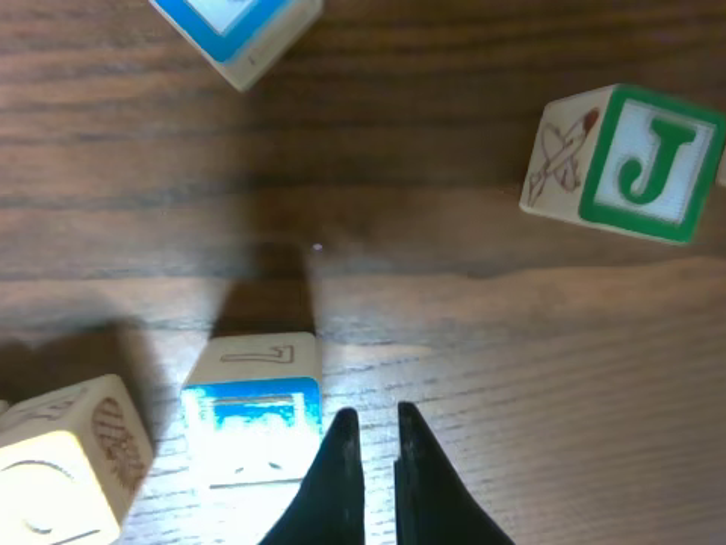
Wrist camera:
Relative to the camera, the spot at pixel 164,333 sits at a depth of 5.2 in.
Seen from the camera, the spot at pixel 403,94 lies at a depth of 5.1 in.
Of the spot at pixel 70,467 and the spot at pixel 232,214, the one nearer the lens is the spot at pixel 70,467.
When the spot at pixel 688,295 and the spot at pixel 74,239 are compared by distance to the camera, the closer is the spot at pixel 74,239.
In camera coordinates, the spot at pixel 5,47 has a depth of 4.6 in.
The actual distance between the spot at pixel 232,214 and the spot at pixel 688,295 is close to 5.4 in.
